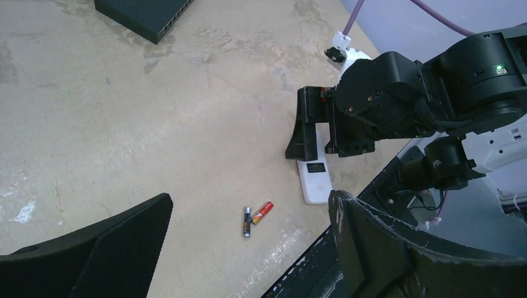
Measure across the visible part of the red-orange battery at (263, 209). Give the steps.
Actual size: about 4.1 cm
Opposite edges: (252, 222), (271, 202)
Size in the image = sqrt((271 - 252)^2 + (222 - 202)^2) = 28 px
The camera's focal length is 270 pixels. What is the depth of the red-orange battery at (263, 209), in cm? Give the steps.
Depth = focal length * actual size / size in the image = 270 * 4.1 / 28 = 39.5 cm
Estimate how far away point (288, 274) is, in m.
0.385
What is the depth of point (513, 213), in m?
0.690
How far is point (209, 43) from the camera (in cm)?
47.7
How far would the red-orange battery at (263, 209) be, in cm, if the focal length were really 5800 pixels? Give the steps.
Depth = focal length * actual size / size in the image = 5800 * 4.1 / 28 = 849.3 cm
